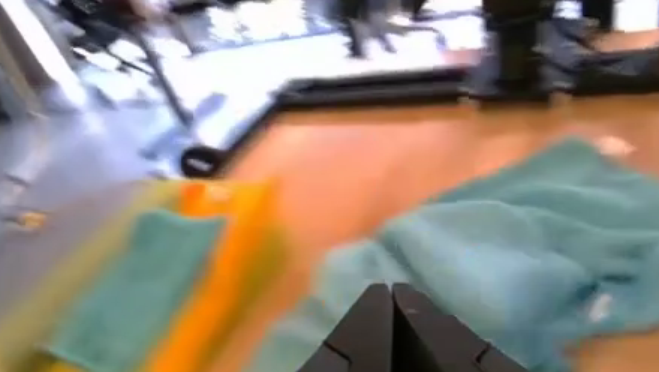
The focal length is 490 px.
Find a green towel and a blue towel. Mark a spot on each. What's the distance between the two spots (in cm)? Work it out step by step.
Green towel: pixel (116, 323), depth ≈ 41.0 cm
Blue towel: pixel (565, 252), depth ≈ 37.6 cm
Difference in the image plane ≈ 37.1 cm
Depth difference = 41.0 - 37.6 = 3.4 cm
Straight-line distance = sqrt(difference in the image plane^2 + depth difference^2) = sqrt(37.1^2 + 3.4^2) = 37.3 cm
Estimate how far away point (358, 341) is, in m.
0.077
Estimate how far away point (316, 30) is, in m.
3.814
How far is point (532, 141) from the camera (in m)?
0.526
